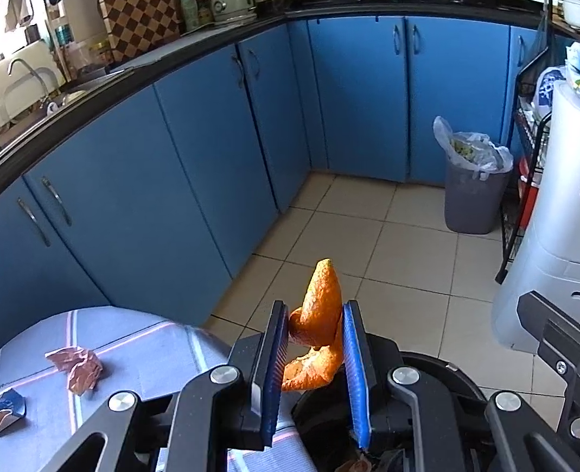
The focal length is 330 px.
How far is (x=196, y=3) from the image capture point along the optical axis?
122.9cm

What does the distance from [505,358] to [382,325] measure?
392mm

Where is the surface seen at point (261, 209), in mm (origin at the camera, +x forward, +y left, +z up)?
(1236, 105, 96)

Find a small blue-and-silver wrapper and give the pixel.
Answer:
[5,409]

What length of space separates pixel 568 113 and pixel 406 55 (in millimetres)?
752

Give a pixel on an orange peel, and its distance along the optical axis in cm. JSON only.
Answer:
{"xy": [319, 314], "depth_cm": 11.4}

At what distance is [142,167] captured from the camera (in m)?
0.71

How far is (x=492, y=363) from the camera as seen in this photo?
769 millimetres

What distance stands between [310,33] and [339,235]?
2.599ft

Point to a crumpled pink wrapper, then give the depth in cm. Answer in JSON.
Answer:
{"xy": [78, 366], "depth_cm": 28.8}

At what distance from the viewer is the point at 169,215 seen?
32.49 inches

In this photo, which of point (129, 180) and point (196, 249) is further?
point (196, 249)

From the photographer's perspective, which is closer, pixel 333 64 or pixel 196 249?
pixel 196 249

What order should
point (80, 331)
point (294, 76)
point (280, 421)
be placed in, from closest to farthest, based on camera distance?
1. point (280, 421)
2. point (80, 331)
3. point (294, 76)

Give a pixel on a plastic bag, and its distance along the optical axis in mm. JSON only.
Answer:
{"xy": [497, 157], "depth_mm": 942}

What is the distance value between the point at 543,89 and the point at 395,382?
82.7 cm

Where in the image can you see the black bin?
[447,374]

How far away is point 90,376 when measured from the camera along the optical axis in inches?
11.40

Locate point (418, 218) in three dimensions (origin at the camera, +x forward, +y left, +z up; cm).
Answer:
(125.8, -50.7, 6.9)

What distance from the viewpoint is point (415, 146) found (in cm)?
125.3

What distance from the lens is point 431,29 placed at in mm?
906

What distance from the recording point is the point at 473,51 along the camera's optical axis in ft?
2.93
